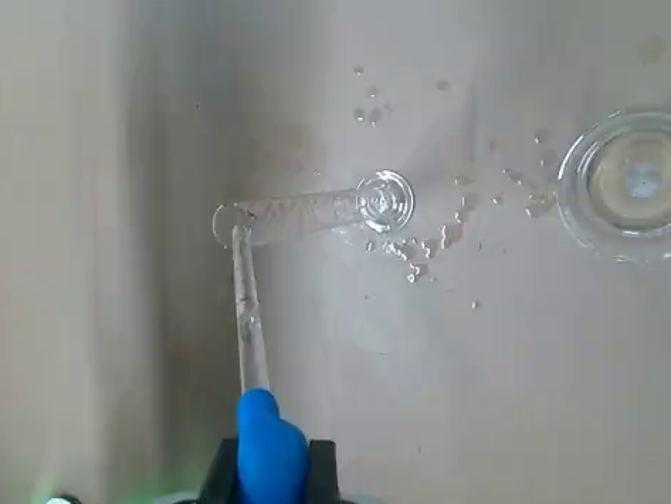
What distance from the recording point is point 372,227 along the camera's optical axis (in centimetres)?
55.7

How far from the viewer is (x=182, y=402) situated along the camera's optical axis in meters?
0.73

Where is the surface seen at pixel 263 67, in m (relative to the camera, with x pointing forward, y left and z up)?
(0.592, 0.078, 0.197)

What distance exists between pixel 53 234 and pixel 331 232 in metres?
0.48

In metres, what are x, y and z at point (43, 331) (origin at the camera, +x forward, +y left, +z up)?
(0.863, 0.475, -0.129)

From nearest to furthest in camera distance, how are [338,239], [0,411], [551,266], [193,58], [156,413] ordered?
[551,266] → [338,239] → [193,58] → [156,413] → [0,411]

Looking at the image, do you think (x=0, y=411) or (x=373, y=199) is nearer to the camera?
(x=373, y=199)

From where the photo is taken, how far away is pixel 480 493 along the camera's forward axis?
541 millimetres

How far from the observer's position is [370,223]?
557 millimetres

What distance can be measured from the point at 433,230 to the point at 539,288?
0.355ft

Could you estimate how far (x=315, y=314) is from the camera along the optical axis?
0.60 meters

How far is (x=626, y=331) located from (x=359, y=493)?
33.3cm

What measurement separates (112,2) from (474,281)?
22.00 inches

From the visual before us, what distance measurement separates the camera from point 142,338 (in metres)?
0.75

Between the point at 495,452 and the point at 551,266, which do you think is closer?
the point at 551,266

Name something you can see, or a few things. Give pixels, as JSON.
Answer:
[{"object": "pipette", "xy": [247, 304]}]

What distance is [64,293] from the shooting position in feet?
2.69

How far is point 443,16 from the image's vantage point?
496mm
